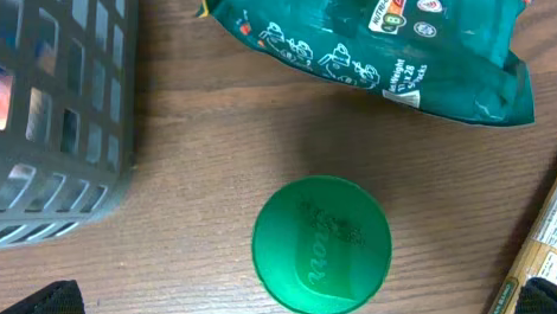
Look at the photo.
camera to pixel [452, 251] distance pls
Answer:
246 mm
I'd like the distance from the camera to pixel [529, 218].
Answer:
245 mm
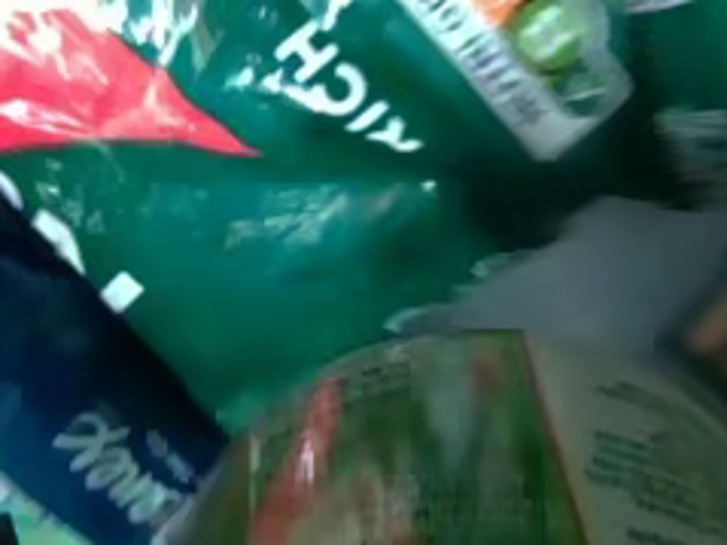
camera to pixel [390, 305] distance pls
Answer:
173 mm
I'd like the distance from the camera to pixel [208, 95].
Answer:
147 mm
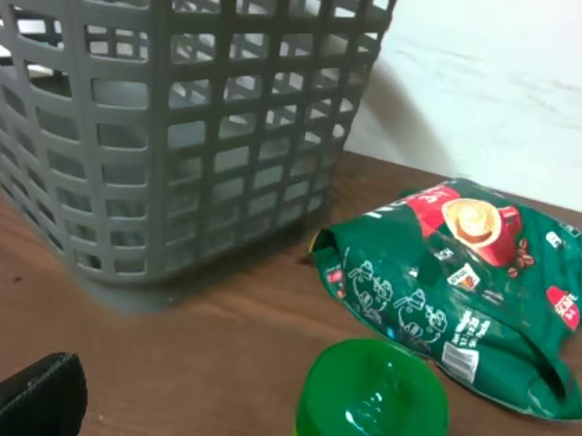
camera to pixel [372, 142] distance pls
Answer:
614 mm
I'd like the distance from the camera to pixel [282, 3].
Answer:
233 mm
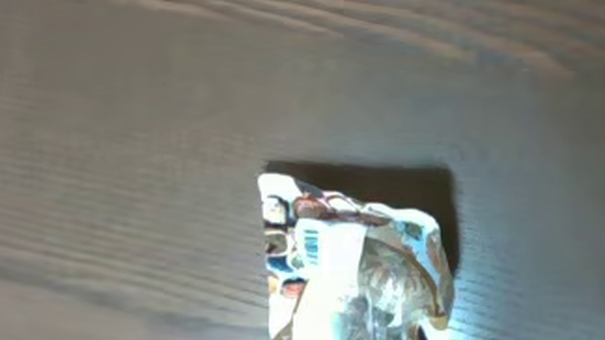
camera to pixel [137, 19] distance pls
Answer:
395 mm
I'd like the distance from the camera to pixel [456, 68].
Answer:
348 mm
